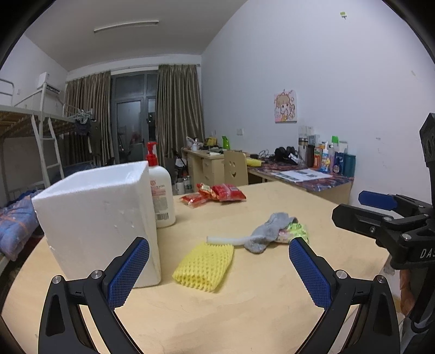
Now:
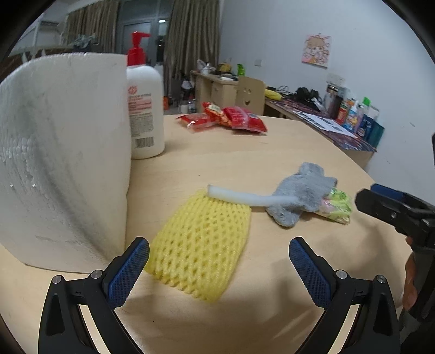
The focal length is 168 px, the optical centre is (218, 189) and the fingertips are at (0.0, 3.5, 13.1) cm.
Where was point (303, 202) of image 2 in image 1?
[267, 236]
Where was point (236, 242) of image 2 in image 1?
[224, 263]
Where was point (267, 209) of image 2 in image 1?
[244, 245]
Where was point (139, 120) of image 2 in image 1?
[158, 202]
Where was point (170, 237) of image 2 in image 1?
[186, 264]
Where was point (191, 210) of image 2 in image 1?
[197, 251]
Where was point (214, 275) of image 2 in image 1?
[211, 280]
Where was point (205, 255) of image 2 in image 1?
[205, 271]
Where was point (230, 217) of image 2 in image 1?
[221, 252]
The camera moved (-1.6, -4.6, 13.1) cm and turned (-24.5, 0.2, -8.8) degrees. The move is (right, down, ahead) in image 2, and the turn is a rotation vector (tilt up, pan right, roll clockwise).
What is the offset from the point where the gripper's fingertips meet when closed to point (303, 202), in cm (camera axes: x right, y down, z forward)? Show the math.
In image 1: (267, 236)
Lens distortion: too large to triangulate
Estimated depth ~ 17.7 cm
Right of the camera ~ 9.9 cm
Down from the camera ~ 1.5 cm
From the fingertips = (right, down, depth) - fingertips = (9.9, 1.5, 17.7) - (0.0, 3.5, 13.1) = (9.9, -2.0, 4.6) cm
Between the fingers? no
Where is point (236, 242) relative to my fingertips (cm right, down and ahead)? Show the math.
In image 1: (224, 263)
Lens distortion: too large to triangulate
Estimated depth ~ 14.0 cm
Right of the camera ~ 1.6 cm
Down from the camera ~ 4.6 cm
From the fingertips = (right, down, depth) - fingertips = (1.6, 4.6, 14.0) - (0.0, 3.5, 13.1) = (1.6, 1.1, 0.9) cm
Between the fingers? maybe
